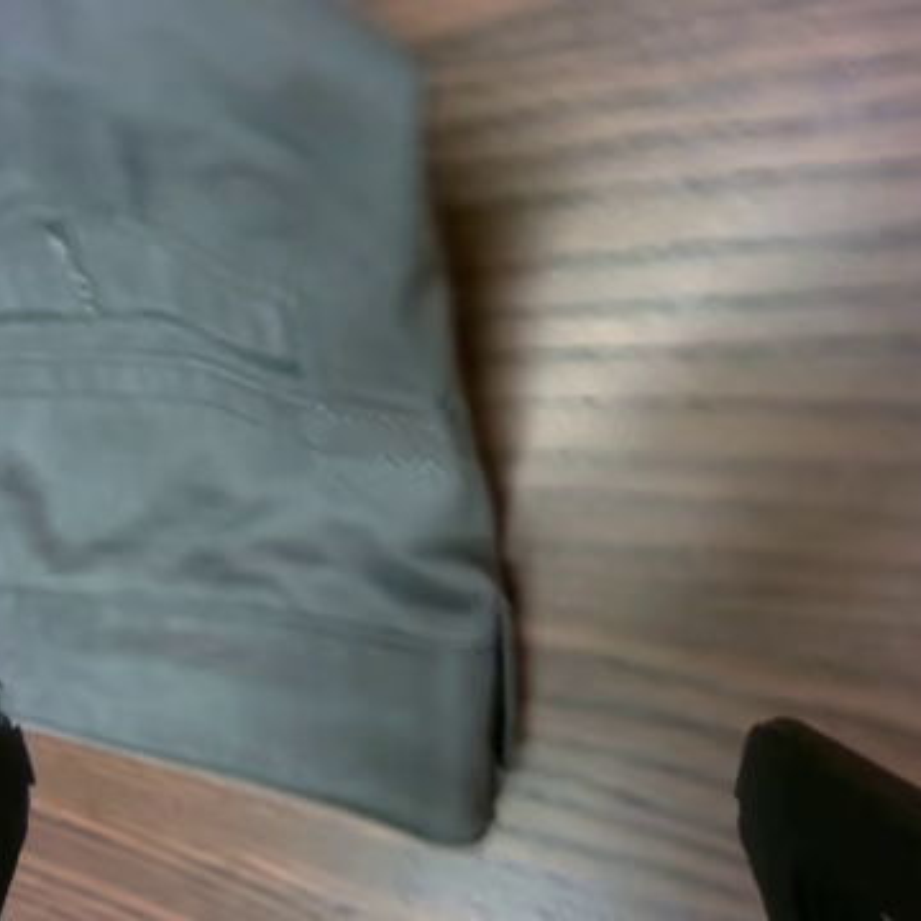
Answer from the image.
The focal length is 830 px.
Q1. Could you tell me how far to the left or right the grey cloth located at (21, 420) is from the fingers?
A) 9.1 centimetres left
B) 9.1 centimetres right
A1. A

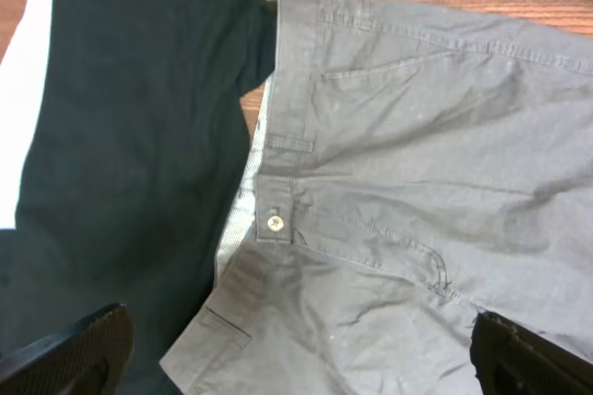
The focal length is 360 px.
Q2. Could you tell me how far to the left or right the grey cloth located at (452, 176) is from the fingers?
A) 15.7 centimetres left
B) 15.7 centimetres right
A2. B

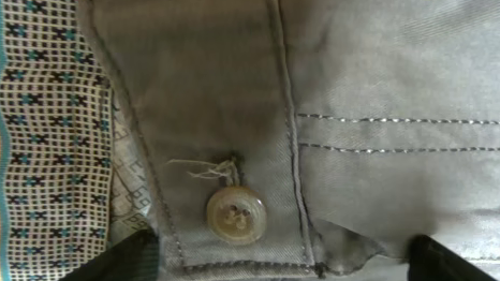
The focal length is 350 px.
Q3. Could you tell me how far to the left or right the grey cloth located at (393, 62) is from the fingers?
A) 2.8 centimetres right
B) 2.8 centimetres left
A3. A

